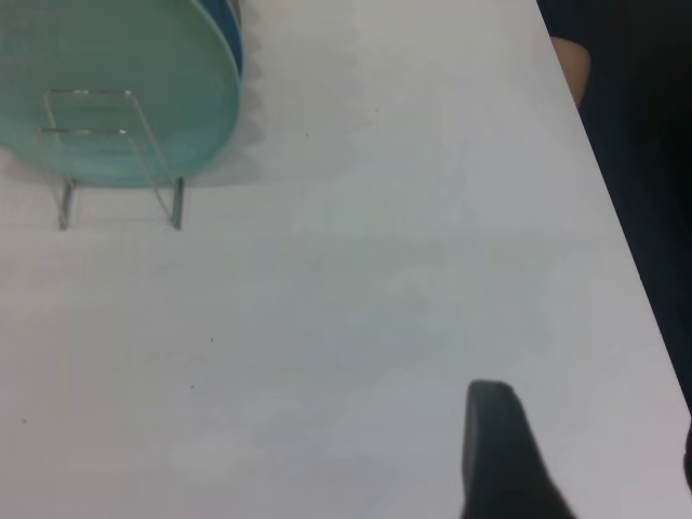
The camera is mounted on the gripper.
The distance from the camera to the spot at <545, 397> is 453 mm.
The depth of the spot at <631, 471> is 429 mm.
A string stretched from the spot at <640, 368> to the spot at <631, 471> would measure 76 mm.
